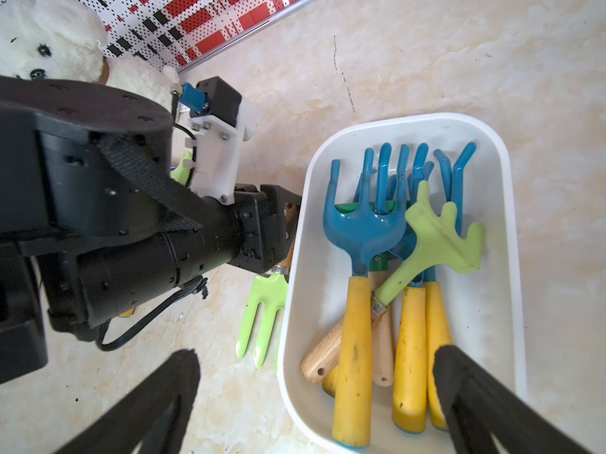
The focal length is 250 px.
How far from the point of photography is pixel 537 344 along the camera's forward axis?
19.2 cm

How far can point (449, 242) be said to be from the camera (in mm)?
194

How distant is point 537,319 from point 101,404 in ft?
1.720

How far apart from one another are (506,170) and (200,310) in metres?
0.357

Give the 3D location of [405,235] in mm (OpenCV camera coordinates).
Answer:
(86, 6, 209)

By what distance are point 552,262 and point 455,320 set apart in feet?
0.293

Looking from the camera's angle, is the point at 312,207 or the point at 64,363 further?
the point at 64,363

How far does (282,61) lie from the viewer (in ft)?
1.389

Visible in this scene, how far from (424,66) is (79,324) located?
0.393 metres

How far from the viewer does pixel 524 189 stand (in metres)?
0.225

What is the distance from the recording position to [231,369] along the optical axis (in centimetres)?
29.9

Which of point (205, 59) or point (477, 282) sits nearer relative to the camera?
point (477, 282)

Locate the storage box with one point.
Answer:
(513, 235)

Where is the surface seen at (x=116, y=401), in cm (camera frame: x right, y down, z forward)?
(-25.4, 22.1, 35.9)

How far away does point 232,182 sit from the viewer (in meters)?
0.213

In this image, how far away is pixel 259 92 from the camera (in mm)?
425

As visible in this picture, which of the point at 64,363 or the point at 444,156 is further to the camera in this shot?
the point at 64,363

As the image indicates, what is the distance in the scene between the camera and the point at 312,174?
0.826 feet
